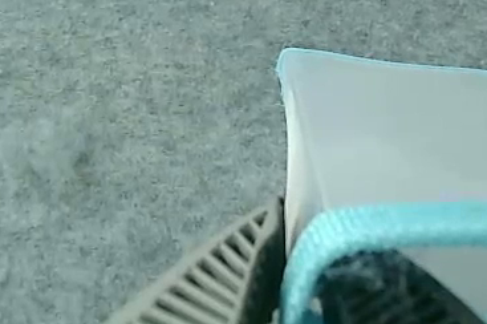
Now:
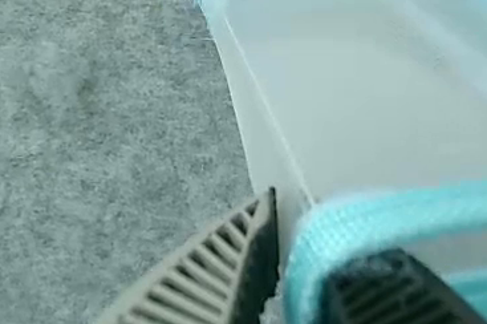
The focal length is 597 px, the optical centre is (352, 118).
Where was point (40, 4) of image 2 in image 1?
[38, 87]
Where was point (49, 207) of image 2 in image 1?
[50, 276]
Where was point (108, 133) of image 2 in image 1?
[103, 201]
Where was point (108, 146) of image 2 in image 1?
[104, 213]
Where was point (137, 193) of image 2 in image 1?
[133, 255]
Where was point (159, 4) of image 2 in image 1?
[149, 77]
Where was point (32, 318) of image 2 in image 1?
out of view
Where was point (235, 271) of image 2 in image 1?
on the gripper
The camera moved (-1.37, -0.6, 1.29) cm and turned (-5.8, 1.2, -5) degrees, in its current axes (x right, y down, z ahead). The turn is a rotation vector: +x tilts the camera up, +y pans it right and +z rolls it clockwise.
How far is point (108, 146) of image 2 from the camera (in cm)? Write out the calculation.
Match in image 1: (104, 213)
Lens distortion: small
With the camera's turn undone = (104, 213) rotated by (5.8, -1.2, 5) degrees = (87, 130)
Disparity in x = 87 − 108 = -21 px
Pixels from centre = 87 − 352 = -265 px
Depth = (focal length × move right − pixels from centre × move ahead) / disparity = (597 × (-1.37) − (-265) × 1.29) / (-21) = (-817.89 − (-341.85)) / (-21) = -476.04 / (-21) = 22.7 cm
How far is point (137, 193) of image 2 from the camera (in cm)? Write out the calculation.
Match in image 1: (133, 255)
Lens distortion: small
With the camera's turn undone = (133, 255) rotated by (5.8, -1.2, 5) degrees = (114, 174)
Disparity in x = 114 − 137 = -23 px
Pixels from centre = 114 − 352 = -238 px
Depth = (focal length × move right − pixels from centre × move ahead) / disparity = (597 × (-1.37) − (-238) × 1.29) / (-23) = (-817.89 − (-307.02)) / (-23) = -510.87 / (-23) = 22.2 cm
